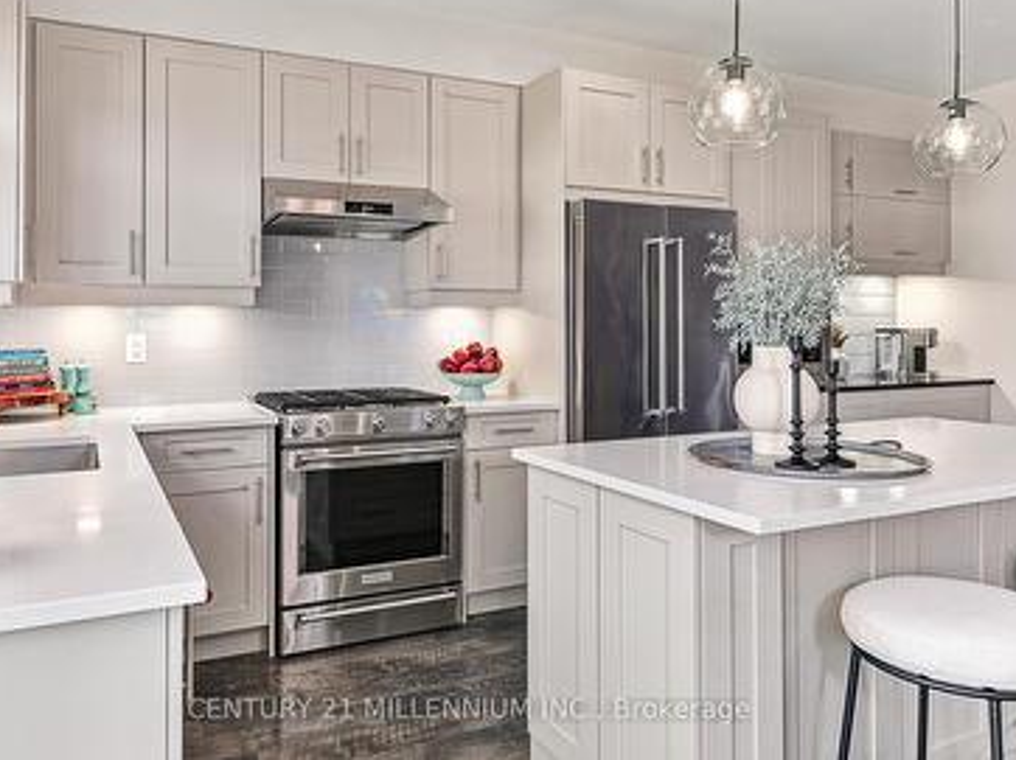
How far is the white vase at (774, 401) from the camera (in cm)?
231.3
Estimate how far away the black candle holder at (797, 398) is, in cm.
219.6
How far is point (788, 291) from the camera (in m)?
2.23
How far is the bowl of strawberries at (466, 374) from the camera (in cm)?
391.9
